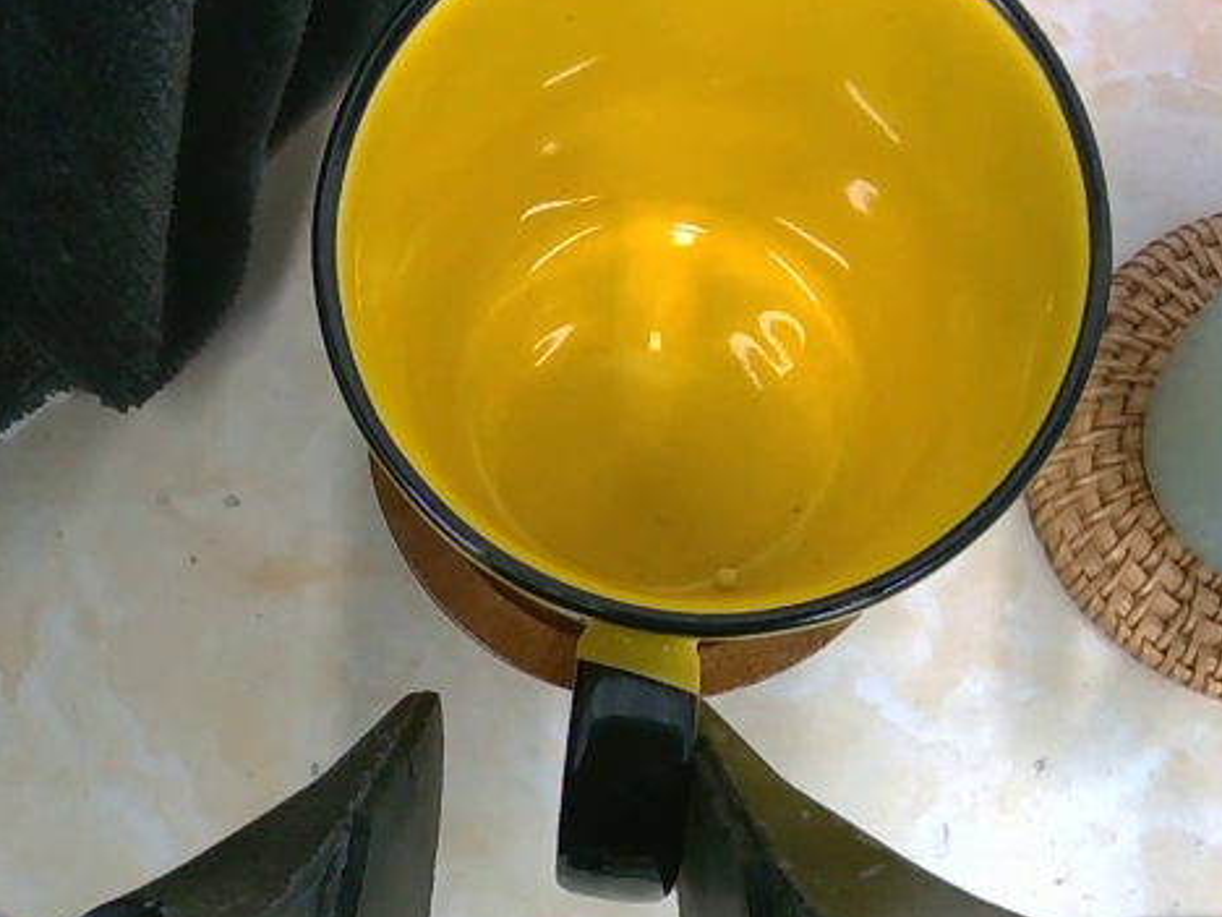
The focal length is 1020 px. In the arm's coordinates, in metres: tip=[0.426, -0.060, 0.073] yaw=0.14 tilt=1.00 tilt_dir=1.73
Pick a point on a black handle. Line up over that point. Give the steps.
Black handle: at (625, 803)
Spot straight below the gripper: (555, 726)
Gap right in the image ≈ 0.010 m
Gap up in the image ≈ -0.009 m
Image right, in the arm's axes = (cos(yaw), sin(yaw)) = (cos(0.14), sin(0.14)) = (0.990, 0.140)
Image up, in the arm's axes = (-sin(yaw), cos(yaw)) = (-0.140, 0.990)
Move = gap right × image right + gap up × image up = 0.010 × (0.990, 0.140) + (-0.009) × (-0.140, 0.990) = (0.011, -0.008) m
Goal = tip + move = (0.426, -0.060) + (0.011, -0.008) = (0.437, -0.068) m
Length of the move = √(0.011² + (-0.008)²) = 0.014 m
Lined up before moving (within 0.02 m)? 0.014 < 0.02, so yes
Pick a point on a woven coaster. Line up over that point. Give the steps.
Woven coaster: at (1189, 620)
Spot straight below the gripper: (555, 726)
Gap right in the image ≈ 0.119 m
Gap up in the image ≈ 0.019 m
Image right, in the arm's axes = (cos(yaw), sin(yaw)) = (cos(0.14), sin(0.14)) = (0.990, 0.140)
Image up, in the arm's axes = (-sin(yaw), cos(yaw)) = (-0.140, 0.990)
Move = gap right × image right + gap up × image up = 0.119 × (0.990, 0.140) + 0.019 × (-0.140, 0.990) = (0.115, 0.035) m
Goal = tip + move = (0.426, -0.060) + (0.115, 0.035) = (0.541, -0.025) m
Length of the move = √(0.115² + 0.035²) = 0.120 m
Lined up before moving (within 0.02 m)? 0.120 ≥ 0.02, so no
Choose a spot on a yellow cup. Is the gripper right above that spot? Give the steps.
Yellow cup: at (711, 267)
Spot straight below the gripper: (555, 726)
Gap right in the image ≈ 0.026 m
Gap up in the image ≈ 0.079 m
Image right, in the arm's axes = (cos(yaw), sin(yaw)) = (cos(0.14), sin(0.14)) = (0.990, 0.140)
Image up, in the arm's axes = (-sin(yaw), cos(yaw)) = (-0.140, 0.990)
Move = gap right × image right + gap up × image up = 0.026 × (0.990, 0.140) + 0.079 × (-0.140, 0.990) = (0.015, 0.082) m
Goal = tip + move = (0.426, -0.060) + (0.015, 0.082) = (0.441, 0.022) m
Length of the move = √(0.015² + 0.082²) = 0.083 m
Lined up (within 0.02 m)? 0.083 ≥ 0.02, so no
